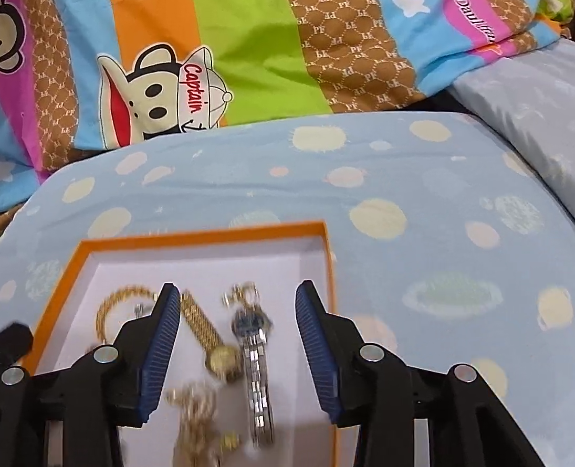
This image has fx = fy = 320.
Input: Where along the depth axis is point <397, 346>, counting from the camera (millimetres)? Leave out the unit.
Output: 185
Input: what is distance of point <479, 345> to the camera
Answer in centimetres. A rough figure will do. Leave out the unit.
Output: 17
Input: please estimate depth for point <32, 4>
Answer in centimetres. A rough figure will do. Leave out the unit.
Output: 36
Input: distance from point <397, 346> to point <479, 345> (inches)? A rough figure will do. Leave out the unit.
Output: 2
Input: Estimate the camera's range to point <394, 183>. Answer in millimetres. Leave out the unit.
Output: 291
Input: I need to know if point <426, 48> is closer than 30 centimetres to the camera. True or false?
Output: False.
